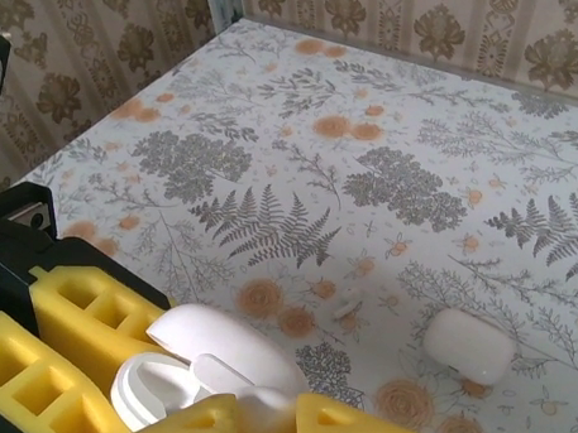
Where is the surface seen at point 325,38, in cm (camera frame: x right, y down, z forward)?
(5.2, -25.8, 72.8)

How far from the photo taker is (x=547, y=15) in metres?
0.554

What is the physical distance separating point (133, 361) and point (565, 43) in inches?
23.65

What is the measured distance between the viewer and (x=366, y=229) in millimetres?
472

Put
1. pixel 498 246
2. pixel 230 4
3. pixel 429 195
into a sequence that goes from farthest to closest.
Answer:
pixel 230 4, pixel 429 195, pixel 498 246

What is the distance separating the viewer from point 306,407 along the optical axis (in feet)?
0.274

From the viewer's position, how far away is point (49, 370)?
0.370ft

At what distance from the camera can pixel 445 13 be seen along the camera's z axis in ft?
2.045

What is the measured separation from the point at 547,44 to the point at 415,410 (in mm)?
443

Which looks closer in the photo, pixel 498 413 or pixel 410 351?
pixel 498 413

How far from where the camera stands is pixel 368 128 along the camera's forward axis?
56.9 cm

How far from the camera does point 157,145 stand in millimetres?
595

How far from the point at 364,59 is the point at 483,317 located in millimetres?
395

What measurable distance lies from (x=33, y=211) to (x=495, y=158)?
46.4 centimetres

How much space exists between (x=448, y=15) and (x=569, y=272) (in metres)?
0.360

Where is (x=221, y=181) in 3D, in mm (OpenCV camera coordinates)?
(-74, -38, 540)

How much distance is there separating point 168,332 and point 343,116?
503 mm

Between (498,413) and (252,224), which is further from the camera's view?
(252,224)

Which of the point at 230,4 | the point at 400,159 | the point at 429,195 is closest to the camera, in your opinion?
the point at 429,195

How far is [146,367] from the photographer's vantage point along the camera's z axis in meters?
0.119

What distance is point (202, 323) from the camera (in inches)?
4.53

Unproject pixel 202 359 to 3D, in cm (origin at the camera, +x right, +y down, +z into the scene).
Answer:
(-2.0, 3.2, 11.0)

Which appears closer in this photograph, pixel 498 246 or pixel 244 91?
pixel 498 246
